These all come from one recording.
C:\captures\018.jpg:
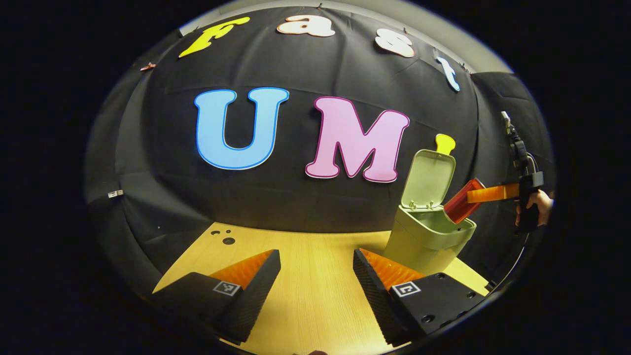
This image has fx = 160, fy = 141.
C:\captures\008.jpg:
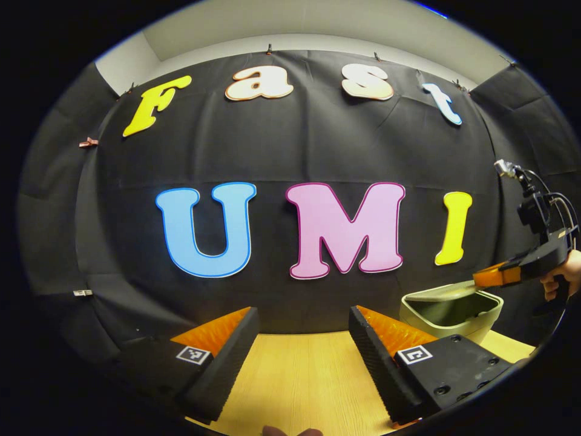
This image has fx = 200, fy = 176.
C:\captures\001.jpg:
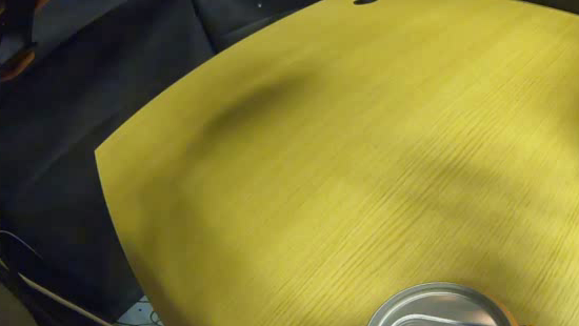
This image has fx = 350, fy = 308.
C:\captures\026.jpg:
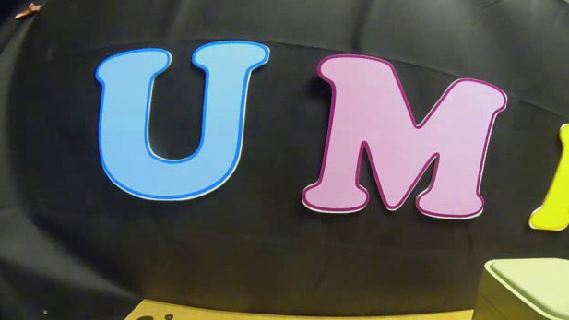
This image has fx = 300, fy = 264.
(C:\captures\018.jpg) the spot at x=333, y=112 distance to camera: 45.0 cm.
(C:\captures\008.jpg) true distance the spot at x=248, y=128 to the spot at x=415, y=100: 65.3 cm.
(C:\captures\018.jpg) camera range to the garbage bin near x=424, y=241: 26.5 cm.
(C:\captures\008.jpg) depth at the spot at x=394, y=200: 51.5 cm.
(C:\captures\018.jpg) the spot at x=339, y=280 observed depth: 39.8 cm.
